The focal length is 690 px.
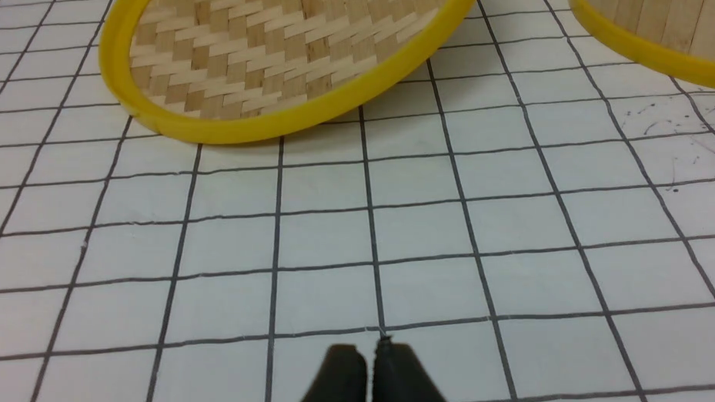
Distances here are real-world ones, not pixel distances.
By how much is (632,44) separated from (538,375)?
258 mm

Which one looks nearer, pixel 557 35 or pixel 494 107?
pixel 494 107

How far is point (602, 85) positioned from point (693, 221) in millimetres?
122

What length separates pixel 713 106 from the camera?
1.319 ft

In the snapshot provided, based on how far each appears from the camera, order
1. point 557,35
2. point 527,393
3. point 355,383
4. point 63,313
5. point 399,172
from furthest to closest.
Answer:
point 557,35 → point 399,172 → point 63,313 → point 527,393 → point 355,383

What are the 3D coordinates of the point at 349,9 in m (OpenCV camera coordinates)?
(-0.006, -0.125, 0.458)

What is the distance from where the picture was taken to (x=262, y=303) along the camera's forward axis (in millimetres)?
309

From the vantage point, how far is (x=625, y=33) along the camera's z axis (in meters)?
0.444

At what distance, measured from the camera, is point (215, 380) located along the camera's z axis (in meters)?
0.279

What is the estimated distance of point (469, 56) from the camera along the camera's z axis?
1.513ft

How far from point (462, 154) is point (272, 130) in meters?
0.105

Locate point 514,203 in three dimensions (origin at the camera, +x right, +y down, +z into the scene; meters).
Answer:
(0.079, 0.001, 0.350)

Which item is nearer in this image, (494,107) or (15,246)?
(15,246)

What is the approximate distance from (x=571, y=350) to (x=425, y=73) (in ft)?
0.737

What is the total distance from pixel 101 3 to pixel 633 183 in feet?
1.381

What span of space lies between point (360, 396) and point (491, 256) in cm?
23.5

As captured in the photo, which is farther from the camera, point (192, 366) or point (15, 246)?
point (15, 246)

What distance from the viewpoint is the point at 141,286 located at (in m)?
0.321

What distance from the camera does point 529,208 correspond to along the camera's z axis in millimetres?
346

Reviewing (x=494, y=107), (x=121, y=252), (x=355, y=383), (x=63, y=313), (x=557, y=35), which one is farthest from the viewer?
(x=557, y=35)

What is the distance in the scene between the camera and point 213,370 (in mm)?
283

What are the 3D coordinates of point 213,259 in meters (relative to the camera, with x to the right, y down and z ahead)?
(-0.069, 0.028, 0.332)

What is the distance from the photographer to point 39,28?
52.5cm
